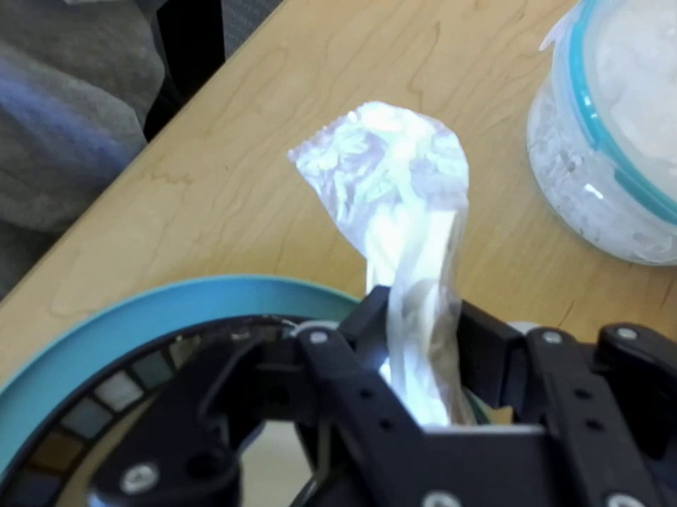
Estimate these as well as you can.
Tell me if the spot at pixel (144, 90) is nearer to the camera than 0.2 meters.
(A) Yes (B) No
B
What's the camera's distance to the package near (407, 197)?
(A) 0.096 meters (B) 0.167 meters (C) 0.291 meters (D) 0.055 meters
B
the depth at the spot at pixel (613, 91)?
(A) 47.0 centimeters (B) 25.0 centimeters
B
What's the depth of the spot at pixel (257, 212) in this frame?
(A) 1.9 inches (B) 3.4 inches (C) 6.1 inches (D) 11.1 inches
D
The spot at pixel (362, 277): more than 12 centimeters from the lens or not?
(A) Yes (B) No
A
